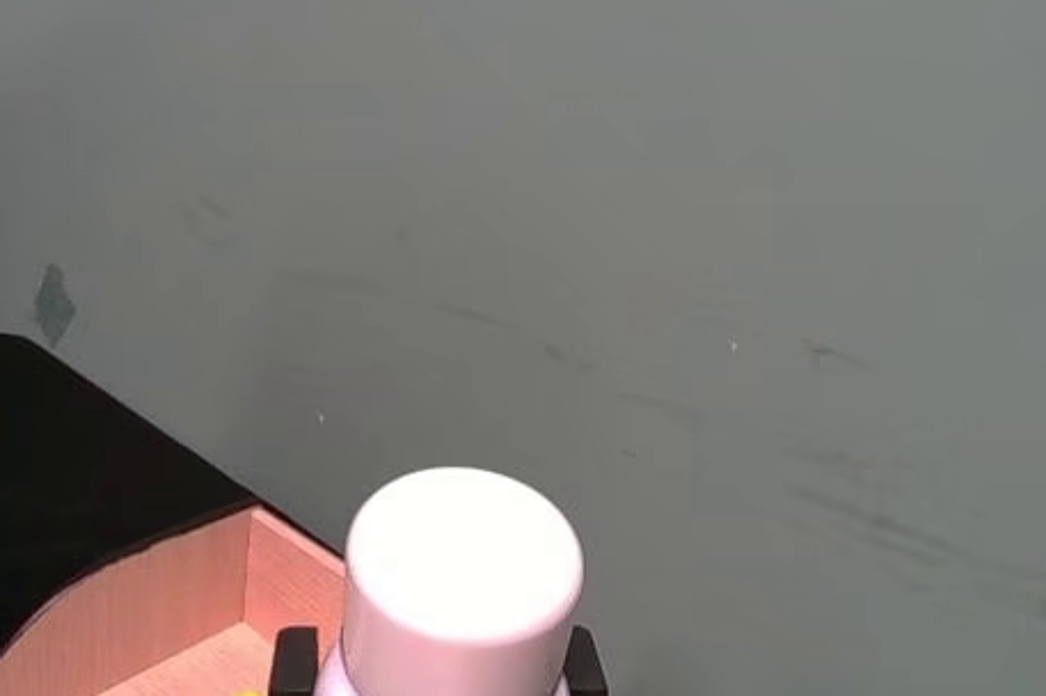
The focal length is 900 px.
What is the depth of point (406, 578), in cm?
12.2
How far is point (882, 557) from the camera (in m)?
0.357
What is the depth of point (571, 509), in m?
0.455
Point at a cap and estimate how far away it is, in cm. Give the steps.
Pixel: (461, 557)
Endpoints: (346, 599), (572, 611)
Size in the image = √((572 - 346)² + (611 - 599)²) = 226 px
Actual size ≈ 3.1 cm
Depth = focal length × actual size / size in the image = 900 × 3.1 / 226 = 12.3 cm
